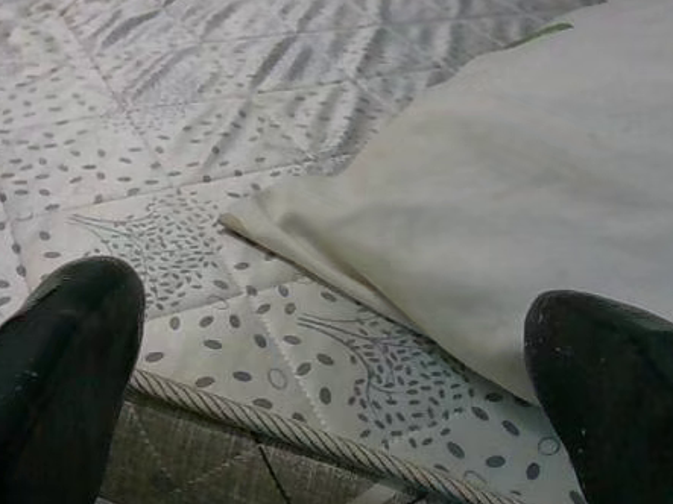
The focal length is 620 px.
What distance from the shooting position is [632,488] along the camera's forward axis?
7.5 cm

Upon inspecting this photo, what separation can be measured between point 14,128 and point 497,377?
1.128 feet

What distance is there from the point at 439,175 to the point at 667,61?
4.32 inches

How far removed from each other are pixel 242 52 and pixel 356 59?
0.330 ft

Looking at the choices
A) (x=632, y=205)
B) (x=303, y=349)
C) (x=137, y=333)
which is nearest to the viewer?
(x=137, y=333)

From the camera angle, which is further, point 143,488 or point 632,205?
point 143,488

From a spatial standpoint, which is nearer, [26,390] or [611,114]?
[26,390]

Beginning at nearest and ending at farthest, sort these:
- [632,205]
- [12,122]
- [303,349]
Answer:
[632,205] → [303,349] → [12,122]

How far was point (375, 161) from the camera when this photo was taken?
1.050 ft

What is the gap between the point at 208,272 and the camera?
325 millimetres

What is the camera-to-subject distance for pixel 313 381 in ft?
0.93

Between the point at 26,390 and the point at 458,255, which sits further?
the point at 458,255

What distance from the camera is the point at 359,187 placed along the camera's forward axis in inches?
12.57

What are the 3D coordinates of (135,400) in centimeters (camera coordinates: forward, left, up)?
(26.8, 8.9, -6.6)

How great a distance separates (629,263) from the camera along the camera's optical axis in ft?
0.79

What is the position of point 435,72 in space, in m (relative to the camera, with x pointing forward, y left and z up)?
(0.551, -0.086, 0.159)

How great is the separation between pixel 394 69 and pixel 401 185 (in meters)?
0.27

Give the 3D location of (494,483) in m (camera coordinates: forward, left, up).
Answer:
(0.257, -0.065, -0.096)

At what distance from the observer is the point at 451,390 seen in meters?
0.29

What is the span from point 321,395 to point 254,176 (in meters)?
0.17

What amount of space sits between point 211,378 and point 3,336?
21.3 centimetres

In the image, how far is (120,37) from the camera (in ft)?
1.73

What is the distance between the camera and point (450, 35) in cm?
62.2
